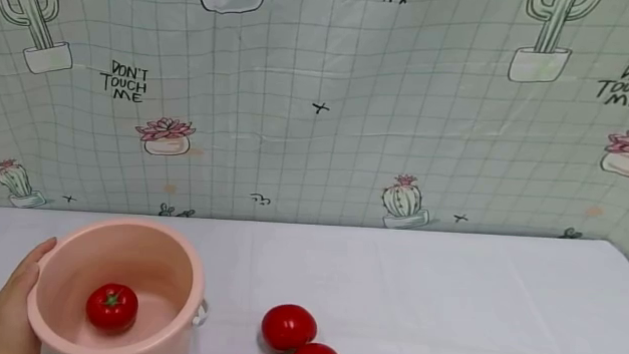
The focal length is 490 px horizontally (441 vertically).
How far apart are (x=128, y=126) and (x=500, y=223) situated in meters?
0.597

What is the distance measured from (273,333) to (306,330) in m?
0.039

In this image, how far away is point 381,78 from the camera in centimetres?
64.4

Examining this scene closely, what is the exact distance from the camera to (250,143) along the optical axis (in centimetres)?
69.6

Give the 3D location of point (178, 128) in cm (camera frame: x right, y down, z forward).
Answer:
(-18.4, -7.3, 65.5)

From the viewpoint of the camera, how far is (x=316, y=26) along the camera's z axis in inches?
22.87

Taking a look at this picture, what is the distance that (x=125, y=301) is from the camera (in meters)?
0.608

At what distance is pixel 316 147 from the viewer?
720 mm

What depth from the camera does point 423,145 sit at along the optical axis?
29.19 inches

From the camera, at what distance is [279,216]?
2.685ft

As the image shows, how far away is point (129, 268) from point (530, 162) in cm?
57.6

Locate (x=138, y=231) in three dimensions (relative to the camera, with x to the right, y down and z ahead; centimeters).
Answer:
(-22.0, 7.9, 60.1)

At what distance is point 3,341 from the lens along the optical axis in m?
0.440

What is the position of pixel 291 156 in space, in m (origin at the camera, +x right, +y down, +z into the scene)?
(-0.033, -0.033, 0.727)

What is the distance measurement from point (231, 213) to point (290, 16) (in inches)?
15.03

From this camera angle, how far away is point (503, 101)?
27.49 inches
